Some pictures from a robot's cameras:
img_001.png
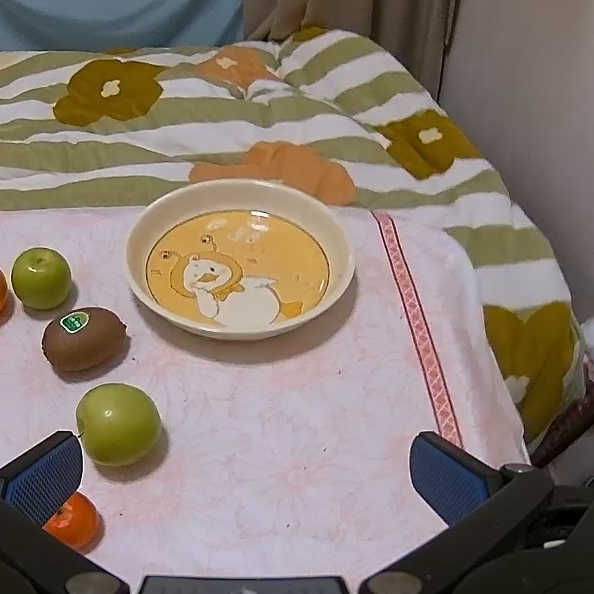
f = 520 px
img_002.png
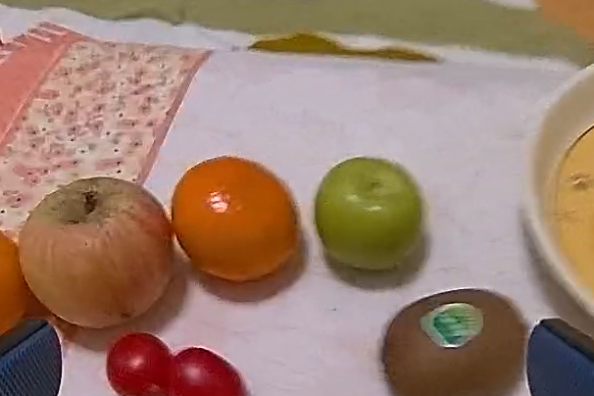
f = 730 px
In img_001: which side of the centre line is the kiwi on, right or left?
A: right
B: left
B: left
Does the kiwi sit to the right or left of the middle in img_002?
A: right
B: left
A: right
